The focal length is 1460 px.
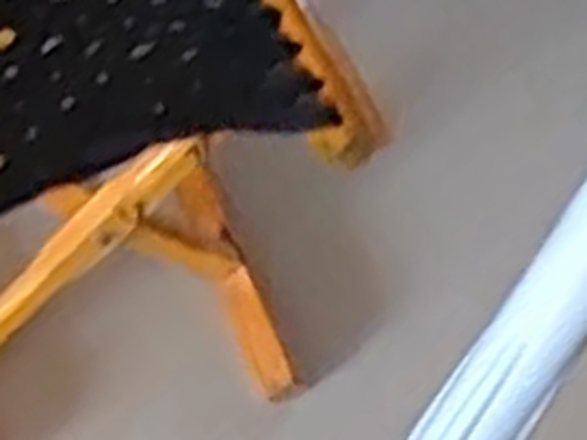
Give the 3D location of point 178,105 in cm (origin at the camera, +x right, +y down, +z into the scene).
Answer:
(-6.0, -6.0, 76.2)

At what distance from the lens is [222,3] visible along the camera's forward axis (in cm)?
80.1

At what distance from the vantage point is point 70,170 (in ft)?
2.418

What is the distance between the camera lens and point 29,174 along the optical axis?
2.377 ft

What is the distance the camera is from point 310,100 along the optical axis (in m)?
0.763

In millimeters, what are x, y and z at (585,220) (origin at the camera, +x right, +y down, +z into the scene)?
(100, 0, 527)

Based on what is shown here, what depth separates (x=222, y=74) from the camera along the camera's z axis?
0.774m

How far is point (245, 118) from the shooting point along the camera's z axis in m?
0.763

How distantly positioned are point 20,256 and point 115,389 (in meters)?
0.121

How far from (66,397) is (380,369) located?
221mm

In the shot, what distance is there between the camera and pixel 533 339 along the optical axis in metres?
0.530

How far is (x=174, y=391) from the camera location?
3.281ft

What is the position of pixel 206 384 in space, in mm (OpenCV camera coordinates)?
(-60, 113, 1005)

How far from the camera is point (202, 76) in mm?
772

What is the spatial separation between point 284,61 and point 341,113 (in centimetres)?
4.6
